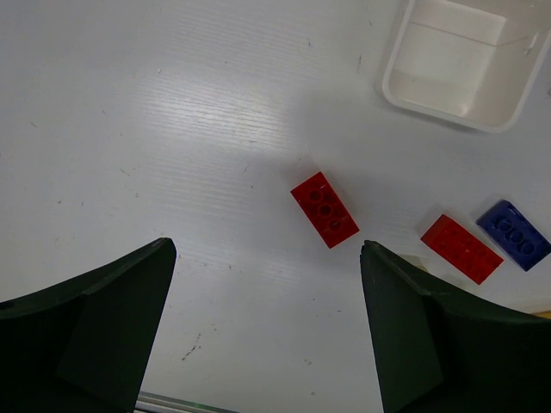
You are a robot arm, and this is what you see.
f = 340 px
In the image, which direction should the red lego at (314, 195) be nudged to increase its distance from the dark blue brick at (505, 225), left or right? left
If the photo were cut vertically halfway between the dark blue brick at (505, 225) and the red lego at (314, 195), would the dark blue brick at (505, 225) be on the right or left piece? right
